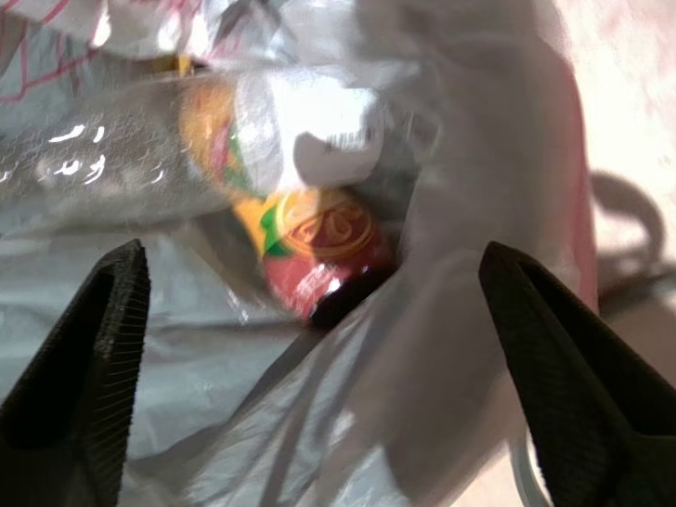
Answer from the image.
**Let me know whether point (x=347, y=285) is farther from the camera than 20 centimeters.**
Yep

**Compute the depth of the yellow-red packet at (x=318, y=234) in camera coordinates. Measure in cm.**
30.7 centimeters

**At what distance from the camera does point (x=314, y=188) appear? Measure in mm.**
307 millimeters

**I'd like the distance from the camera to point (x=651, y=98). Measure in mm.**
376 millimeters

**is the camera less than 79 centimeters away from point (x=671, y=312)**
Yep

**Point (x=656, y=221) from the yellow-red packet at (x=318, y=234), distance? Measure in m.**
0.228 meters

